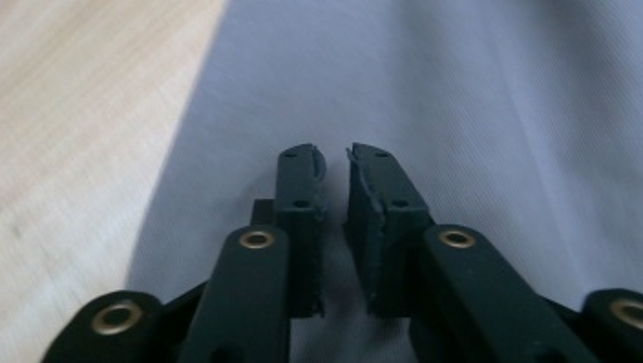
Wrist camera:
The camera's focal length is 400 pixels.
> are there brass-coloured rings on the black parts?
yes, there are a few
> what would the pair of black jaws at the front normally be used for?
gripping and picking things up
> What distance is the grey cloth at [510, 90] from the camera at?
4.9 inches
> Along the viewing direction, how far away is the spot at pixel [547, 0]?
5.2 inches
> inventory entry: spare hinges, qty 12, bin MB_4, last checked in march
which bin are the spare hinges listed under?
the spare hinges are listed under bin MB_4.
> Need depth of the spot at pixel [322, 10] from the camera.
5.3 inches
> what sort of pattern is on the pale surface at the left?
it has a faint wood grain pattern.
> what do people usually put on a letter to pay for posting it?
a postage stamp
> So how far away from us is the spot at pixel [234, 241] in this picture?
2.9 inches
